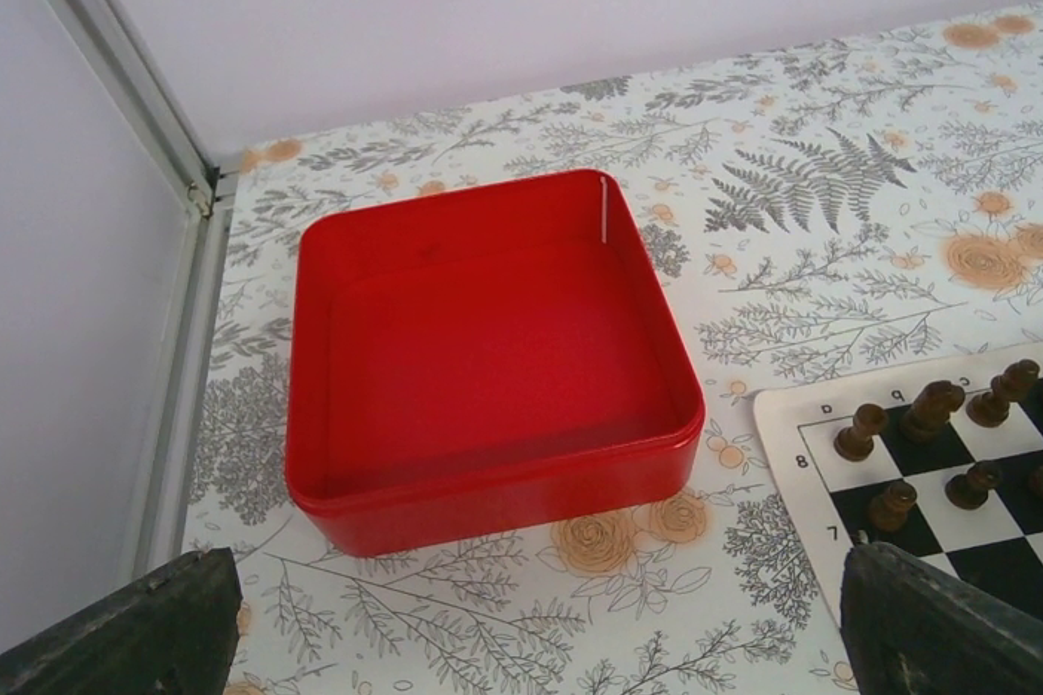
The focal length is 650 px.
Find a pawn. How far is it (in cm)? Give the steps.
Pixel: (969, 486)
Endpoints: (954, 504), (994, 464)
Size in pixels = √((994 - 954)² + (504 - 464)²) = 57 px
Physical size ≈ 2.5 cm
Depth = focal length · physical size / size in pixels = 650 · 2.5 / 57 = 28.5 cm
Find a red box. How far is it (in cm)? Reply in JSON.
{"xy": [496, 404], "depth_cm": 34.6}
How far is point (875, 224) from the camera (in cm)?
40.5
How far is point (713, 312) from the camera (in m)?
0.376
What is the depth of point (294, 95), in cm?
51.2
